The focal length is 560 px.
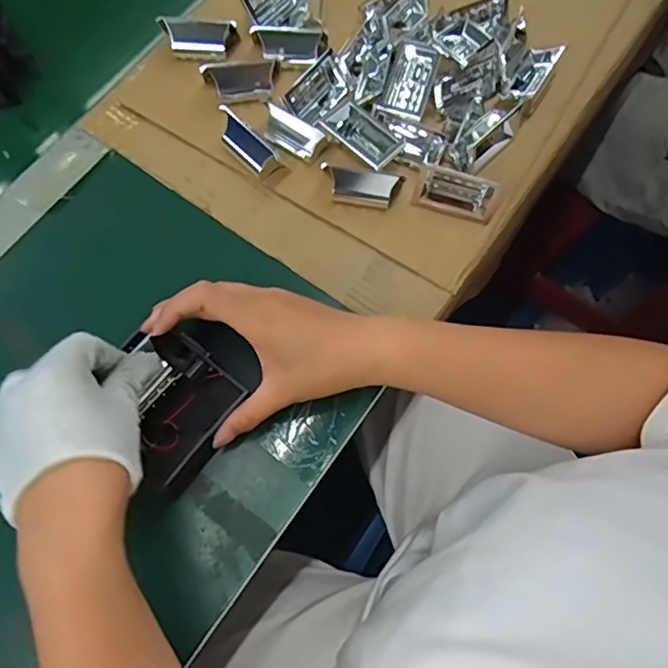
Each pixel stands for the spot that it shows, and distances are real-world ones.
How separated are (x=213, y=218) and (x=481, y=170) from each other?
0.231m

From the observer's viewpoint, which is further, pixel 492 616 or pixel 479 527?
pixel 479 527

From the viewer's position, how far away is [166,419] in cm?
39.5

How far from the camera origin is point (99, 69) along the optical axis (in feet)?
3.150

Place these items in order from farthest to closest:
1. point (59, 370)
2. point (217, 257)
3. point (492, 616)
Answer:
point (217, 257), point (59, 370), point (492, 616)

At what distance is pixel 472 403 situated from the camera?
15.44 inches

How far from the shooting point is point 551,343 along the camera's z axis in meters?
0.381

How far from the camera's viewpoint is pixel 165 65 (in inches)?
19.12

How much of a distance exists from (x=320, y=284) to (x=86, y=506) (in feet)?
0.754

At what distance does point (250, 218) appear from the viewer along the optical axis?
1.484 feet

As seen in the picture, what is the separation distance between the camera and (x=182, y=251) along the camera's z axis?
444 millimetres

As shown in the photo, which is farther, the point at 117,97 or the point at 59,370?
the point at 117,97

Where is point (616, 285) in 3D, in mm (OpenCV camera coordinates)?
(602, -104, 1200)

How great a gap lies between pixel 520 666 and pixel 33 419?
0.262 m

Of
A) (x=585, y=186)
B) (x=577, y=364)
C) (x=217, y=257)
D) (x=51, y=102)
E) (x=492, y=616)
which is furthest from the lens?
(x=51, y=102)

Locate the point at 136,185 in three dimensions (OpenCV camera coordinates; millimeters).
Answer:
(-161, -121, 458)

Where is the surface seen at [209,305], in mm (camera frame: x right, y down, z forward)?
(-77, -18, 349)

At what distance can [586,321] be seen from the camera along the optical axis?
1.101 metres

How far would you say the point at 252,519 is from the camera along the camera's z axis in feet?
1.263

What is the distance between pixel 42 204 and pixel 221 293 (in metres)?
0.210

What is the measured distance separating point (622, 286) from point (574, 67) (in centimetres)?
80.9

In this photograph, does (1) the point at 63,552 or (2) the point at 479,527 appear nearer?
(1) the point at 63,552

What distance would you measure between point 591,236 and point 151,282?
100.4 cm
